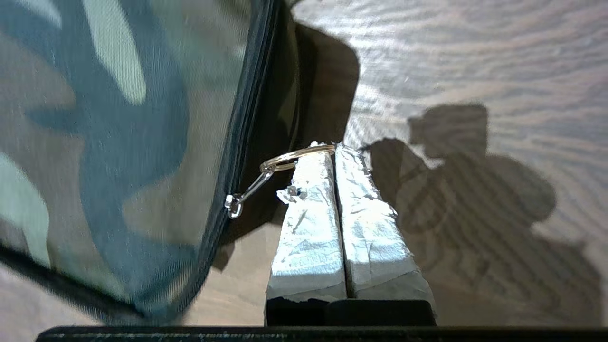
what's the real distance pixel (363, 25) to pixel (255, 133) That's roughly 18.3 cm.
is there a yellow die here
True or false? False
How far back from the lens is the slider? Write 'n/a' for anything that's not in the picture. Estimated at 14.8 cm.
